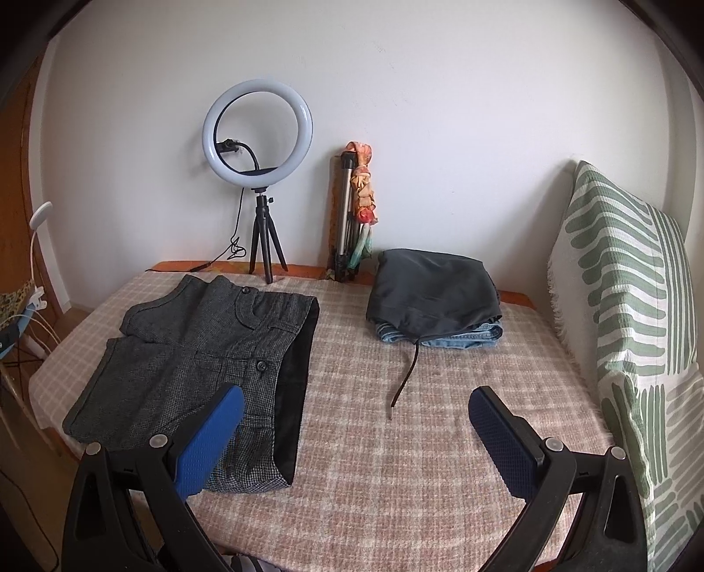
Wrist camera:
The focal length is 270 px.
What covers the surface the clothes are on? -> A pink and white checked cloth
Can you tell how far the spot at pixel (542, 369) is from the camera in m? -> 0.418
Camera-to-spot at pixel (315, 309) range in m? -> 0.519
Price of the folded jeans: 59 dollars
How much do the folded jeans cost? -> The folded jeans cost 59 dollars.
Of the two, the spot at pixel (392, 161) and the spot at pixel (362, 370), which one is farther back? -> spot at pixel (392, 161)
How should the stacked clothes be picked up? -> Support from below, keeping the folds
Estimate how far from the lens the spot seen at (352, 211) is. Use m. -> 0.576
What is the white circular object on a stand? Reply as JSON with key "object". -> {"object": "ring light"}
